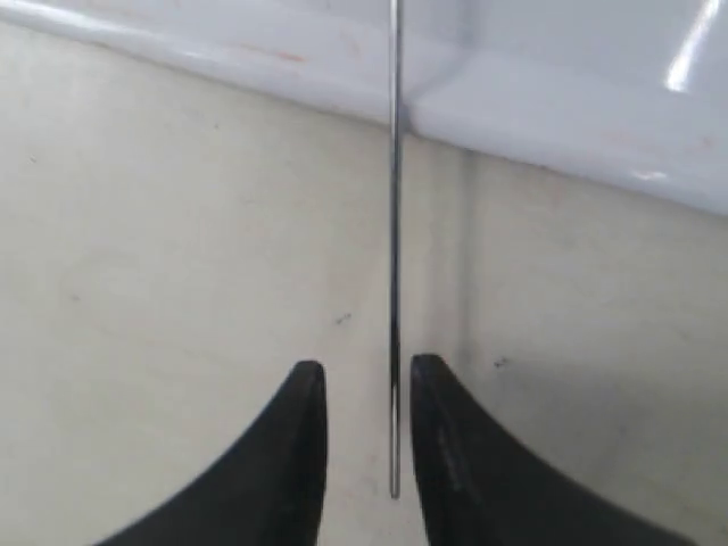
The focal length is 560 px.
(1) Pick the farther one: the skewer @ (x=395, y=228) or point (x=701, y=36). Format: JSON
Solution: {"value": "skewer @ (x=395, y=228)"}
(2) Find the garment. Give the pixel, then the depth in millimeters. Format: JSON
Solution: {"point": null, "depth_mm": null}
